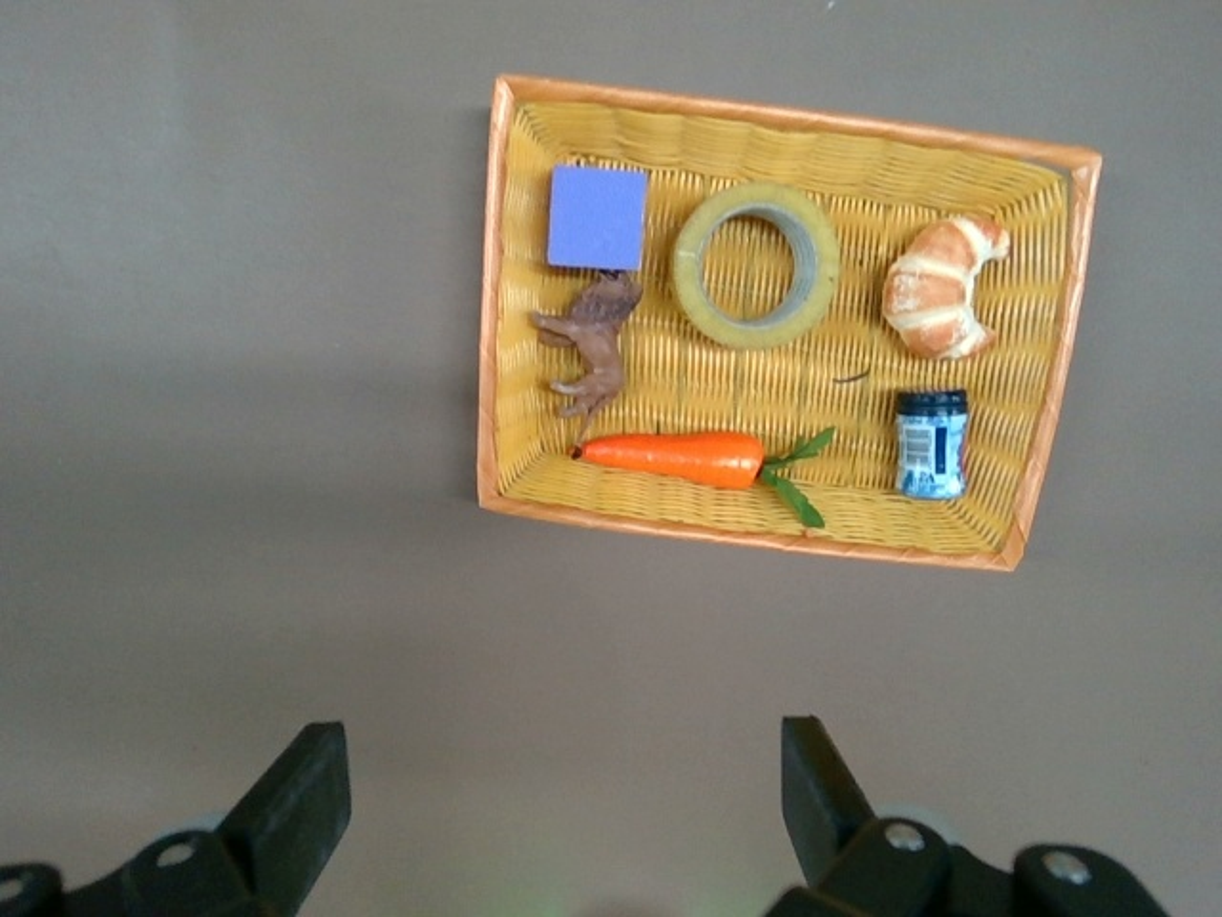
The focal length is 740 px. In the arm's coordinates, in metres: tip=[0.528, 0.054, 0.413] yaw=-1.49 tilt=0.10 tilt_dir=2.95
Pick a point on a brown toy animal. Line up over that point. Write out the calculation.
Brown toy animal: pixel (596, 316)
Where the gripper would land: (609, 429)
Offset right in the image ~ -0.006 m
Offset up in the image ~ 0.084 m
Image right, in the arm's axes = (cos(yaw), sin(yaw)) = (cos(-1.49), sin(-1.49)) = (0.081, -0.997)
Image up, in the arm's axes = (-sin(yaw), cos(yaw)) = (0.997, 0.081)
Move = offset right * image right + offset up * image up = -0.006 * (0.081, -0.997) + 0.084 * (0.997, 0.081) = (0.083, 0.013) m
Target = tip + move = (0.528, 0.054) + (0.083, 0.013) = (0.611, 0.067) m
Length of the move = sqrt(0.083**2 + 0.013**2) = 0.084 m
Lined up to begin with (within 0.02 m)? 0.084 >= 0.02, so no
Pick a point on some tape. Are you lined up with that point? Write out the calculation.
Tape: pixel (783, 205)
Where the gripper would land: (609, 429)
Offset right in the image ~ 0.117 m
Offset up in the image ~ 0.153 m
Image right, in the arm's axes = (cos(yaw), sin(yaw)) = (cos(-1.49), sin(-1.49)) = (0.081, -0.997)
Image up, in the arm's axes = (-sin(yaw), cos(yaw)) = (0.997, 0.081)
Move = offset right * image right + offset up * image up = 0.117 * (0.081, -0.997) + 0.153 * (0.997, 0.081) = (0.162, -0.104) m
Target = tip + move = (0.528, 0.054) + (0.162, -0.104) = (0.690, -0.050) m
Length of the move = sqrt(0.162**2 + (-0.104)**2) = 0.193 m
Lined up (within 0.02 m)? 0.193 >= 0.02, so no
